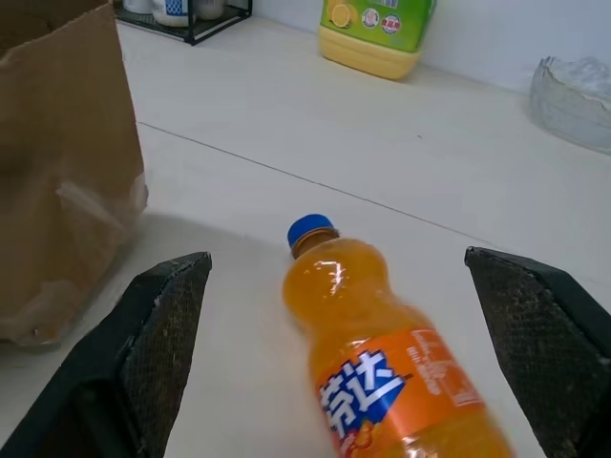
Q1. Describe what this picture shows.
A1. An open gripper with dark fingers is over a white surface with an orange drink bottle between them, a brown paper bag to the left, and a yellow and green container and a clear bowl further back.

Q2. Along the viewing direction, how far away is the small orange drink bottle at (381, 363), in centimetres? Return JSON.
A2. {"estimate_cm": 14.9}

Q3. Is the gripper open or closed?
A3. It is open.

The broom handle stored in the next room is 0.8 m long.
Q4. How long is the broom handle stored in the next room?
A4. The broom handle is 0.8 m long.

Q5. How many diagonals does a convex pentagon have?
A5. A convex pentagon has five diagonals.

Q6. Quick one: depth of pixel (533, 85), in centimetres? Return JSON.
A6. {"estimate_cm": 52.0}

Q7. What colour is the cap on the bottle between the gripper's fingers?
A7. The cap is blue.

